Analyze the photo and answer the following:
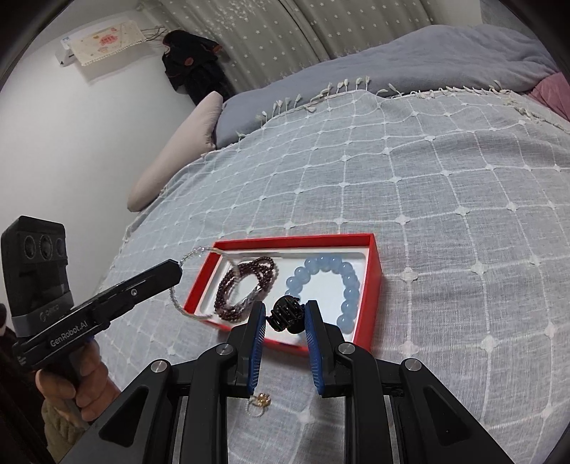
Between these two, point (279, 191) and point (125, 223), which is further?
point (125, 223)

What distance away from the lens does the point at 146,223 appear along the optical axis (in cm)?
69.4

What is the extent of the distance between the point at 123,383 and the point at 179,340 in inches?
7.73

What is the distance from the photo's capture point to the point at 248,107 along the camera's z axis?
2.232 feet

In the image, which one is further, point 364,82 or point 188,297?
point 364,82

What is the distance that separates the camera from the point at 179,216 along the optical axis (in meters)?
0.537

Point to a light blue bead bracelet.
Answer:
[341, 281]

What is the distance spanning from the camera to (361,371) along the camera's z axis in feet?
0.212

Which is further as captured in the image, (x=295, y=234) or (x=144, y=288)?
(x=295, y=234)

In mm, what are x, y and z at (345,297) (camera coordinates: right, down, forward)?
(43, 33, 155)

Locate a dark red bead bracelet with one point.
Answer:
(249, 281)

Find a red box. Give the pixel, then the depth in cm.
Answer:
(372, 278), 15.1 cm

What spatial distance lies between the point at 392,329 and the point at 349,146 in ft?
1.034

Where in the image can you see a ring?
(259, 401)

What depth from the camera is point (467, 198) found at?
17.9 cm

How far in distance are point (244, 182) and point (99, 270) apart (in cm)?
134.8

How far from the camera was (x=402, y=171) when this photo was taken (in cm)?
25.2

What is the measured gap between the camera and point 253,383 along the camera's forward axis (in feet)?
0.224

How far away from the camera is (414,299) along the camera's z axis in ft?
0.534

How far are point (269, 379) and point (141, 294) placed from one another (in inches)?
5.37

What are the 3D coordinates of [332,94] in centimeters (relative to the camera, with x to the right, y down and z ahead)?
(12.6, -42.2, 47.6)

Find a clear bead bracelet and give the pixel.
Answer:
[200,253]
